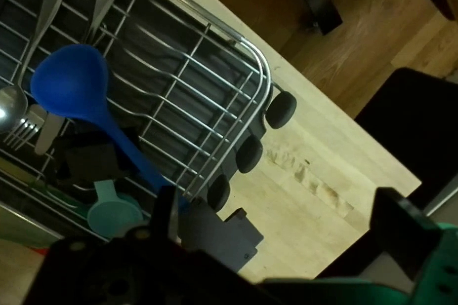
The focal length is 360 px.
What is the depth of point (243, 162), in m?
0.403
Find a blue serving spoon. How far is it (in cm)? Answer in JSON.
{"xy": [75, 82], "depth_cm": 38.6}
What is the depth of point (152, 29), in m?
0.435
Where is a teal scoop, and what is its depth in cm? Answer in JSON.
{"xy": [115, 217], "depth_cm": 47.5}
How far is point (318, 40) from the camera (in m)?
1.304
